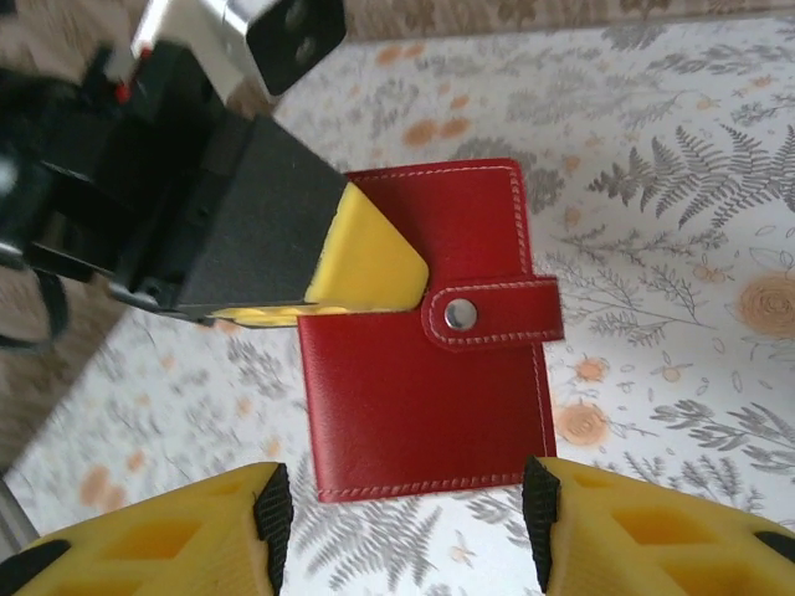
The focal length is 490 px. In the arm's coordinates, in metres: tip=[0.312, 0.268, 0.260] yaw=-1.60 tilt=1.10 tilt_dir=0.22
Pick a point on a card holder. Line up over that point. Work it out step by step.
Card holder: pixel (430, 373)
Going straight down, the gripper lands at: (590, 577)
Offset right in the image ≈ -0.009 m
Offset up in the image ≈ 0.042 m
Image right, in the arm's axes = (cos(yaw), sin(yaw)) = (cos(-1.60), sin(-1.60)) = (-0.029, -1.000)
Image up, in the arm's axes = (-sin(yaw), cos(yaw)) = (1.000, -0.029)
Move = offset right × image right + offset up × image up = -0.009 × (-0.029, -1.000) + 0.042 × (1.000, -0.029) = (0.042, 0.008) m
Goal = tip + move = (0.312, 0.268) + (0.042, 0.008) = (0.354, 0.276) m
Distance to move = √(0.042² + 0.008²) = 0.043 m
Lined up already (within 0.02 m)? 0.043 ≥ 0.02, so no
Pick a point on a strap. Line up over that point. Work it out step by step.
Strap: pixel (496, 313)
Going straight down, the gripper lands at: (590, 577)
Offset right in the image ≈ 0.013 m, ignoring height (the point only appears left of the landing spot because of the viewpoint)
Offset up in the image ≈ 0.057 m
Image right, in the arm's axes = (cos(yaw), sin(yaw)) = (cos(-1.60), sin(-1.60)) = (-0.029, -1.000)
Image up, in the arm's axes = (-sin(yaw), cos(yaw)) = (1.000, -0.029)
Move = offset right × image right + offset up × image up = 0.013 × (-0.029, -1.000) + 0.057 × (1.000, -0.029) = (0.057, -0.015) m
Goal = tip + move = (0.312, 0.268) + (0.057, -0.015) = (0.369, 0.253) m
Distance to move = √(0.057² + (-0.015)²) = 0.059 m
Lined up already (within 0.02 m)? 0.059 ≥ 0.02, so no
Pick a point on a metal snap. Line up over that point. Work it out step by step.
Metal snap: pixel (462, 314)
Going straight down, the gripper lands at: (590, 577)
Offset right in the image ≈ 0.004 m
Offset up in the image ≈ 0.056 m
Image right, in the arm's axes = (cos(yaw), sin(yaw)) = (cos(-1.60), sin(-1.60)) = (-0.029, -1.000)
Image up, in the arm's axes = (-sin(yaw), cos(yaw)) = (1.000, -0.029)
Move = offset right × image right + offset up × image up = 0.004 × (-0.029, -1.000) + 0.056 × (1.000, -0.029) = (0.056, -0.006) m
Goal = tip + move = (0.312, 0.268) + (0.056, -0.006) = (0.368, 0.262) m
Distance to move = √(0.056² + (-0.006)²) = 0.056 m
Lined up already (within 0.02 m)? 0.056 ≥ 0.02, so no
